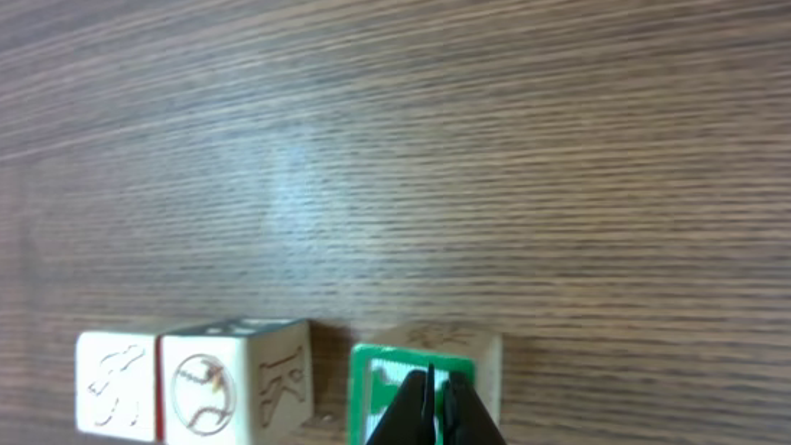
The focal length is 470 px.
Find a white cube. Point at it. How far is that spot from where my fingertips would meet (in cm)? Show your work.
Where the fingertips would meet: at (437, 393), depth ≈ 9.5 cm
White cube: at (236, 361), depth ≈ 11.9 cm
Forward = object depth - fingertip depth = 11.9 - 9.5 = 2.4 cm
Right of the fingertips ≈ -5.1 cm
Down from the fingertips ≈ 0.1 cm
Total distance = √(forward² + right² + down²) = √(2.4² + (-5.1)² + 0.1²) = 5.6 cm
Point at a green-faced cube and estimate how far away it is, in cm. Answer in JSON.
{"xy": [416, 351], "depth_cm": 10.2}
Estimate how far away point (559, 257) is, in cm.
12.3
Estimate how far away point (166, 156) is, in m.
0.167
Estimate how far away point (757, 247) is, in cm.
10.9
